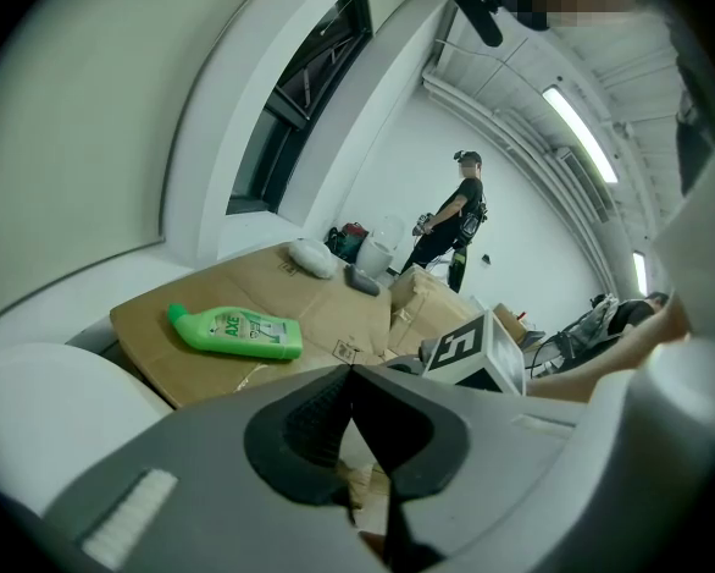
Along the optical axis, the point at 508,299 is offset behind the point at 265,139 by 6.1 ft.
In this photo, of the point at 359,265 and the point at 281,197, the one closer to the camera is the point at 281,197.
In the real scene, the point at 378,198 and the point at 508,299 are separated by 9.4 ft, point to point.
